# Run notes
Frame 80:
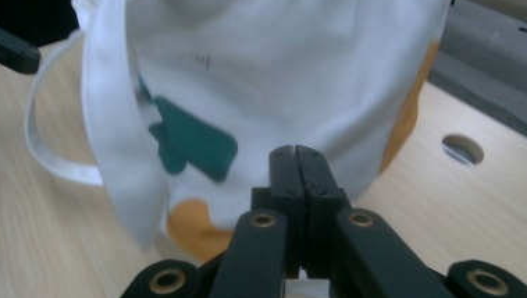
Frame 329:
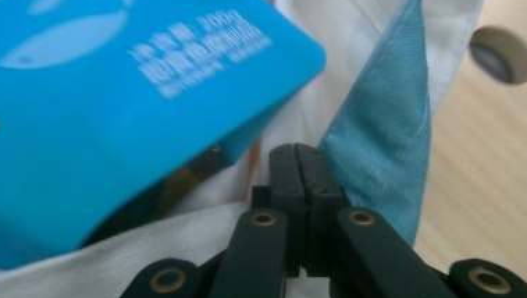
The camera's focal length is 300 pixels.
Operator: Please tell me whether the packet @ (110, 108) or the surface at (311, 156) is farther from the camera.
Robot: The surface at (311, 156)
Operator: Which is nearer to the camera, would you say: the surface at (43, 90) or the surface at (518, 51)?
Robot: The surface at (43, 90)
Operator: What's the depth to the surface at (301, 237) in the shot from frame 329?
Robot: 0.078m
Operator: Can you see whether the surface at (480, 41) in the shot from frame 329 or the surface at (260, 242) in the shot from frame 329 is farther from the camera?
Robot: The surface at (480, 41) in the shot from frame 329
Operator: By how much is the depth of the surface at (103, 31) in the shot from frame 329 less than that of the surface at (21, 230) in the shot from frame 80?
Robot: 0.221m
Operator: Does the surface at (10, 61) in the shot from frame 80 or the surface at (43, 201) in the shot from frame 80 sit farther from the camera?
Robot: The surface at (43, 201) in the shot from frame 80
